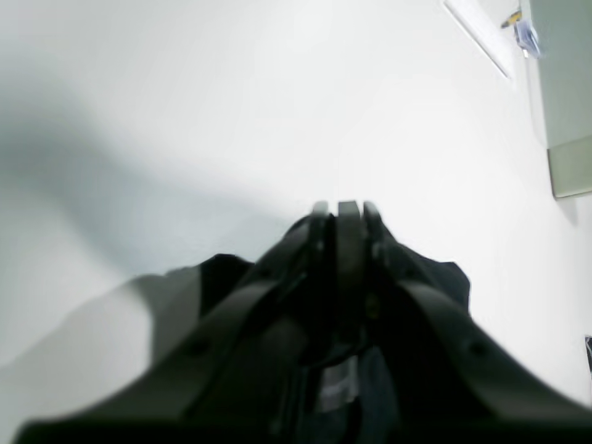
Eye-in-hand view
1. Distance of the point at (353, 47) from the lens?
The distance from the camera to the point at (353, 47) is 28.7 centimeters.
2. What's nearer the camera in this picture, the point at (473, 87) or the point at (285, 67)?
Between the point at (473, 87) and the point at (285, 67), the one closer to the camera is the point at (285, 67).
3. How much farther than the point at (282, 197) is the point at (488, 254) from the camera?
In this image, the point at (488, 254) is behind the point at (282, 197) by roughly 11.4 centimeters.
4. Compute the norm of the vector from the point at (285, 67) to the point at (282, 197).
The point at (282, 197) lies at a distance from the point at (285, 67) of about 9.8 centimeters.
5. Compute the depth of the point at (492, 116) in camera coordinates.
The point at (492, 116) lies at roughly 39.8 centimeters from the camera.
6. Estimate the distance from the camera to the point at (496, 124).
The depth of the point at (496, 124) is 40.0 centimeters.
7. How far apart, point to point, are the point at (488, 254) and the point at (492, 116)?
The Euclidean distance from the point at (488, 254) to the point at (492, 116) measures 18.7 centimeters.
